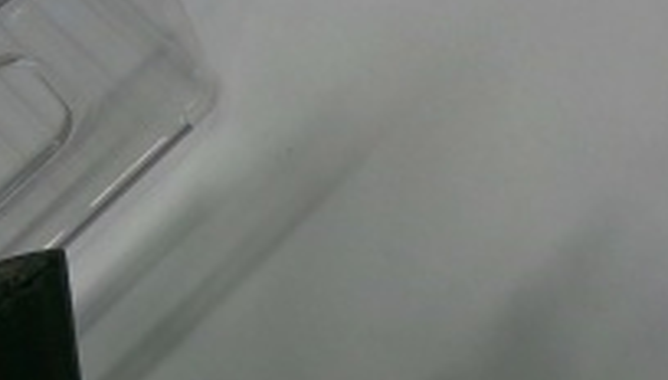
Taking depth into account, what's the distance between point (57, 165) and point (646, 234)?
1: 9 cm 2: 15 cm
2: 15 cm
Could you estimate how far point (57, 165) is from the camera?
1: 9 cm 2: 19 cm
2: 19 cm
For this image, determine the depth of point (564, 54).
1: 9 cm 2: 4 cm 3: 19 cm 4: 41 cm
3: 19 cm
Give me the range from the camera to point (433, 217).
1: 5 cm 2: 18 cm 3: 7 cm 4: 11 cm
2: 18 cm
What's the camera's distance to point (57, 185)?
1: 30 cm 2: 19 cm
2: 19 cm
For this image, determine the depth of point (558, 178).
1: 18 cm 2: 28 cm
1: 18 cm
